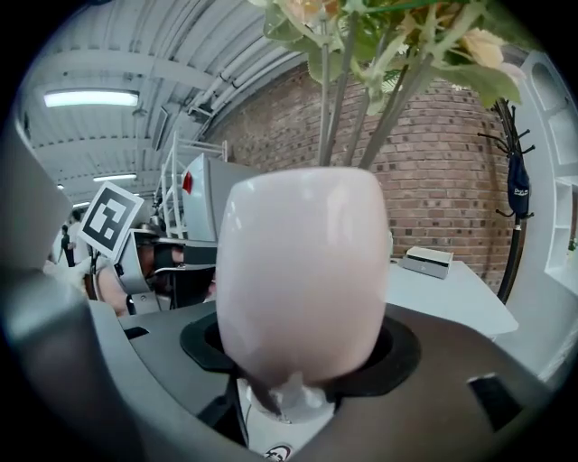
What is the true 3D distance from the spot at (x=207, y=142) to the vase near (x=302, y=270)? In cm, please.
~262.9 cm

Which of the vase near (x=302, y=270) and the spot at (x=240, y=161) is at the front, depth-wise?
The vase near (x=302, y=270).

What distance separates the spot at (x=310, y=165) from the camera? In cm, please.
I'd say 96.4 cm.

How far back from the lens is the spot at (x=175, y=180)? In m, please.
It's about 0.975 m away.

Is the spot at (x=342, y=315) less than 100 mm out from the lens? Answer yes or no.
Yes

